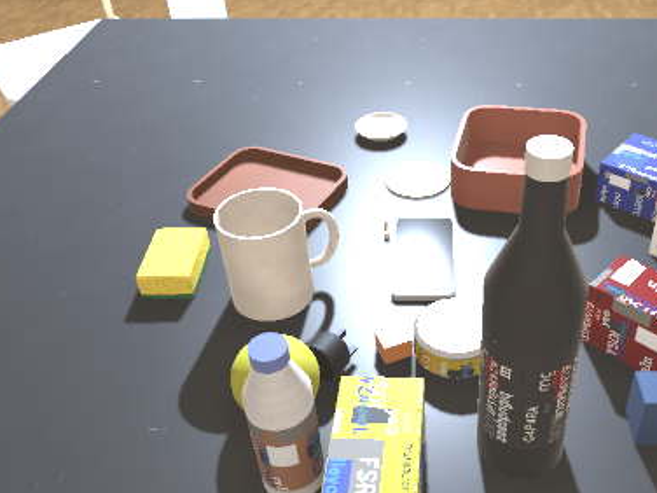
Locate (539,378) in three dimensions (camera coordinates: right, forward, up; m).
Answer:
(0.157, 0.548, -0.098)

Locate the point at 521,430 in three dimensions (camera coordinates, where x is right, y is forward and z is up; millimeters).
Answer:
(154, 588, -147)

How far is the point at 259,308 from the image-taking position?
0.805 metres

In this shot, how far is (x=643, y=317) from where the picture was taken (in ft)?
2.191

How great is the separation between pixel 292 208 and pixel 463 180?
0.236 metres

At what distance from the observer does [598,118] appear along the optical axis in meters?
1.094

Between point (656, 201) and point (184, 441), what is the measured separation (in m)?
0.594

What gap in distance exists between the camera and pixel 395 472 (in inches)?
22.07

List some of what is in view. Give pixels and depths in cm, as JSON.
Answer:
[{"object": "plug", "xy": [331, 354], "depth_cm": 71.3}, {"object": "phone", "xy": [423, 259], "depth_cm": 85.8}]

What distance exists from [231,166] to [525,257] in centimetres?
62.6

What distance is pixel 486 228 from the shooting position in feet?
2.976

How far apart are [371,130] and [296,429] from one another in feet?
2.041

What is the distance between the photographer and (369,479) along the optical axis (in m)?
0.558

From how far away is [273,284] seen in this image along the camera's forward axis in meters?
0.784

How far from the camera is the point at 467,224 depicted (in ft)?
3.007
